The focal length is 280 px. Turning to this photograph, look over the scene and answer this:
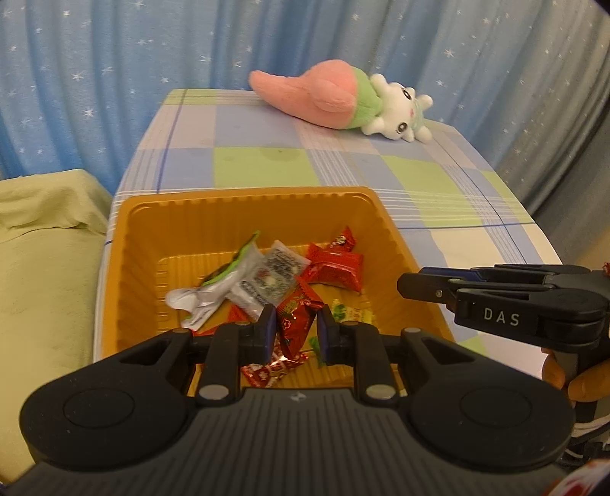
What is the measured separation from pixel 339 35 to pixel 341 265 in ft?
1.868

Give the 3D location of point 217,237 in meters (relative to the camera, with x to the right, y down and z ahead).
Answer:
(-0.085, -0.004, 0.290)

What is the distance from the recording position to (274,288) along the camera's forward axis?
10.07 inches

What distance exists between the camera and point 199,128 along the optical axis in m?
0.449

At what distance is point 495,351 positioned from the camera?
0.282m

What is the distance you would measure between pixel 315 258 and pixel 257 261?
6.2 centimetres

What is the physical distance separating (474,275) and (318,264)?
155 millimetres

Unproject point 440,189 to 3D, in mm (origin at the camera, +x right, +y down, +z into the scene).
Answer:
(266, -99, 478)

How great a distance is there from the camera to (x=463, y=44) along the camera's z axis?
0.561 m

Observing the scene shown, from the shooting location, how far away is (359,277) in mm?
284

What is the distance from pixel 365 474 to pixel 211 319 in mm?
226

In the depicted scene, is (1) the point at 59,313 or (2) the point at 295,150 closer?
(2) the point at 295,150

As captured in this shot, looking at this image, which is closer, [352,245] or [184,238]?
[184,238]

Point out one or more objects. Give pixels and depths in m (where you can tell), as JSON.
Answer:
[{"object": "orange plastic tray", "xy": [243, 198], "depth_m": 0.273}, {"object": "green cloth-covered seat", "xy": [46, 248]}, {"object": "red snack packet", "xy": [292, 321], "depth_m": 0.146}]

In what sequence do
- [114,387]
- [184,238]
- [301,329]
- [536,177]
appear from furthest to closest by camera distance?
[536,177], [184,238], [301,329], [114,387]

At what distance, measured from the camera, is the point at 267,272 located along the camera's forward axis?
264 millimetres

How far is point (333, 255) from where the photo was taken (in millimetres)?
292

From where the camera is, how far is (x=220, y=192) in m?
0.270
